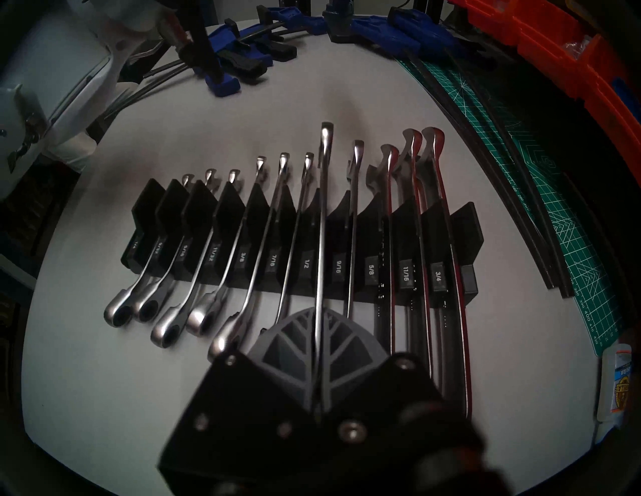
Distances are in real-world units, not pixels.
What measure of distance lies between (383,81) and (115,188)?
0.326 metres

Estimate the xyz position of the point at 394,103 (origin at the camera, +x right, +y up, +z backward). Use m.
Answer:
(0.089, 0.161, -0.260)

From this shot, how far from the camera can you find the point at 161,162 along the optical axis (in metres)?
0.218

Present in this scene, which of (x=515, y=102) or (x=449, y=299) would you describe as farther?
(x=515, y=102)

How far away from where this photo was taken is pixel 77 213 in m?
0.191

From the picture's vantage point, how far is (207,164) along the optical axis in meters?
0.213

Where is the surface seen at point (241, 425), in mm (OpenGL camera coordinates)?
(-18, -43, -53)

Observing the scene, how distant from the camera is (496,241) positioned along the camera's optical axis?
167 millimetres

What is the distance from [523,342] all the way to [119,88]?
1.685 meters

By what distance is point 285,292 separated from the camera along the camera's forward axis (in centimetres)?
14.3

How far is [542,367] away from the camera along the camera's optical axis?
12.1cm

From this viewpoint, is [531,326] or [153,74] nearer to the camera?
[531,326]

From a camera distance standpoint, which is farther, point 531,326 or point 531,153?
point 531,153

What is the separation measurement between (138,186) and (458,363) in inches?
10.77

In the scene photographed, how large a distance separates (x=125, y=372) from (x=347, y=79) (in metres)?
0.367

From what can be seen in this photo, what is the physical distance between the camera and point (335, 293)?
14.2 centimetres

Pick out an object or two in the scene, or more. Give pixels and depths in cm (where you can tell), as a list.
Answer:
- slim polished-chrome combination wrench [323,221]
- long black plastic slotted rack [346,255]: 14.2 cm

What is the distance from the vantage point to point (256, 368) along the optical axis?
0.073m
